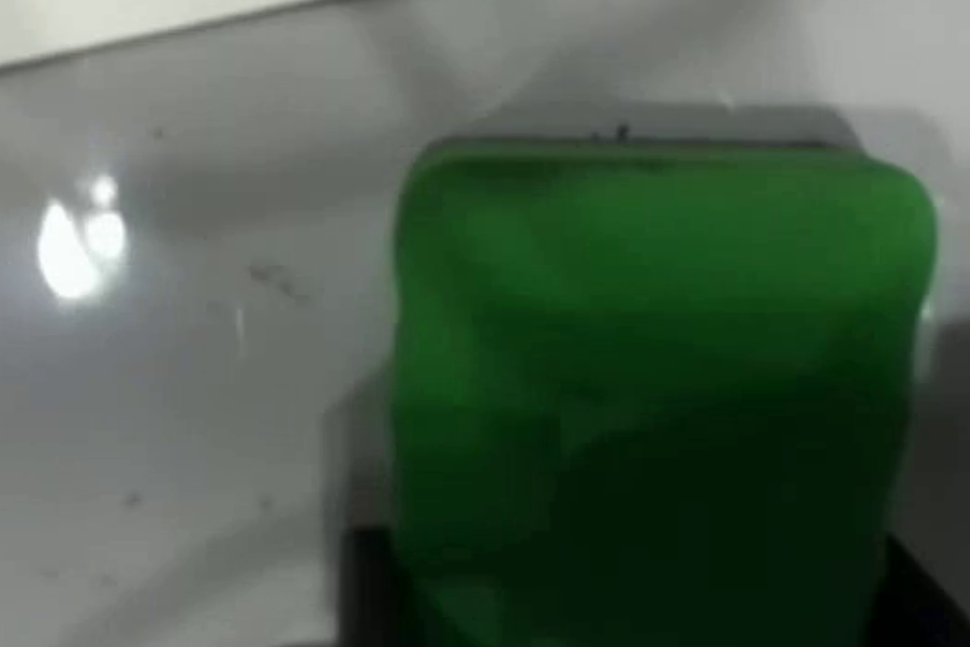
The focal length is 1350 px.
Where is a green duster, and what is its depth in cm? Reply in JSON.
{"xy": [650, 310], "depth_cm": 14.0}
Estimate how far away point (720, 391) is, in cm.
14.2
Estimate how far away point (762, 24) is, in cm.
15.0
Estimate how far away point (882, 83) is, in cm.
15.1
